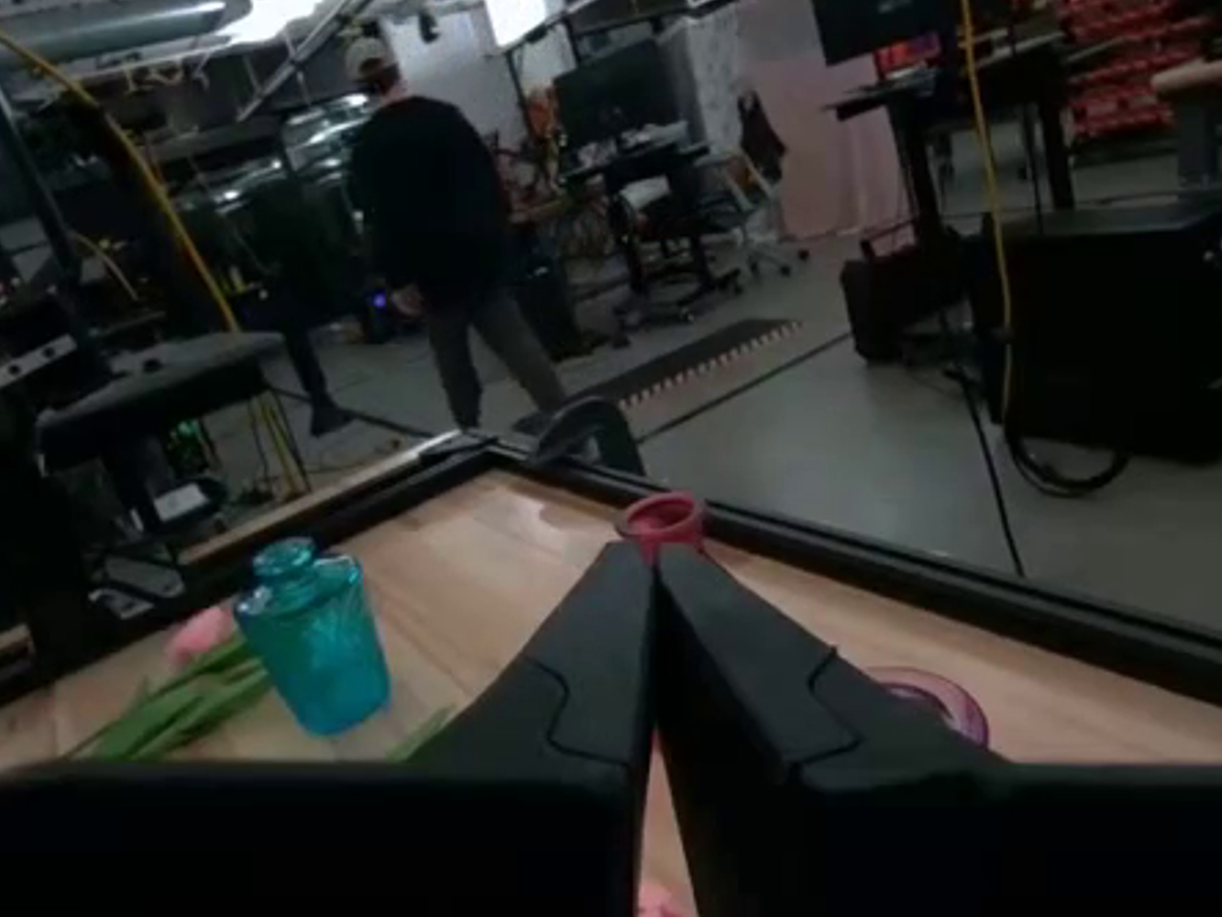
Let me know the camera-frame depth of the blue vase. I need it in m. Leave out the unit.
0.456
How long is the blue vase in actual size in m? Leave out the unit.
0.104
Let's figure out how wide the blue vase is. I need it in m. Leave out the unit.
0.058
